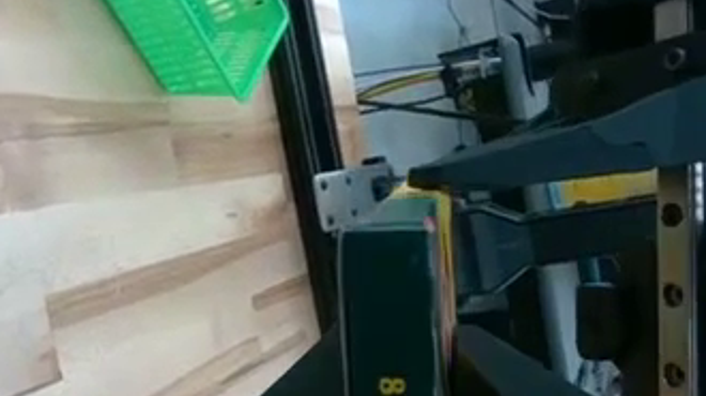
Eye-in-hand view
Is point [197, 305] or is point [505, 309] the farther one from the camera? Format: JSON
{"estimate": "point [505, 309]"}
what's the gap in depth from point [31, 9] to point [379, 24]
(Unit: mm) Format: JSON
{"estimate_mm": 2778}
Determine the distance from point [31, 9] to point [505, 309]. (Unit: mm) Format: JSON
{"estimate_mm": 676}
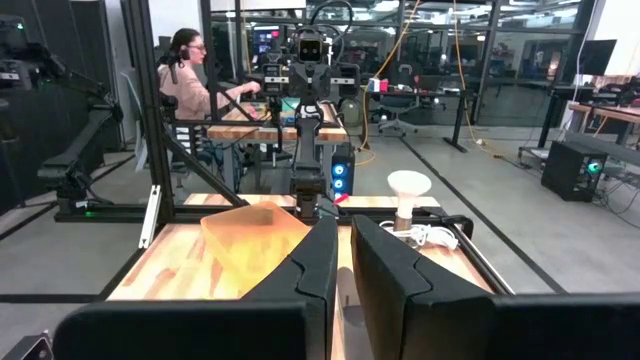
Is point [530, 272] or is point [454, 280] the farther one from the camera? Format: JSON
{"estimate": "point [530, 272]"}
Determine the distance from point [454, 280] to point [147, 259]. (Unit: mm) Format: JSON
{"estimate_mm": 749}
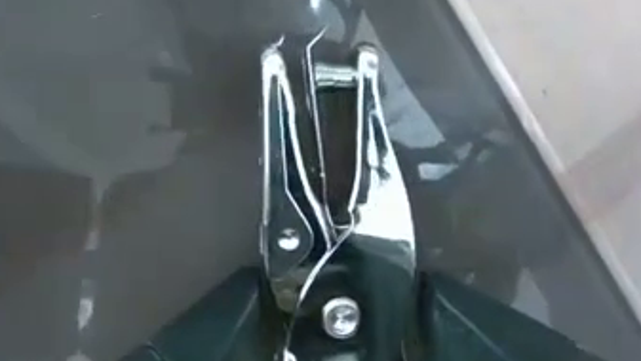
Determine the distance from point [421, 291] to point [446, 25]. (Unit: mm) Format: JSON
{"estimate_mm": 46}
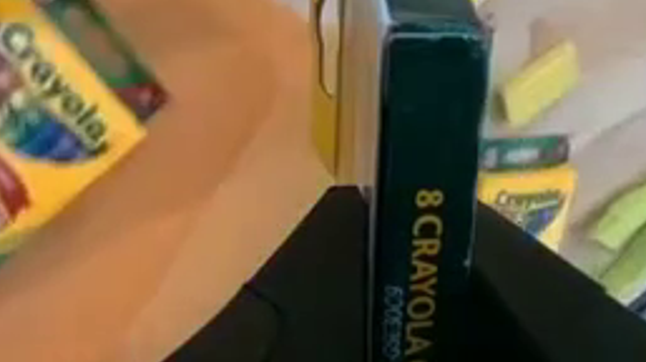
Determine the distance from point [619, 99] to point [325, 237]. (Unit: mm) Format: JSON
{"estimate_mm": 415}
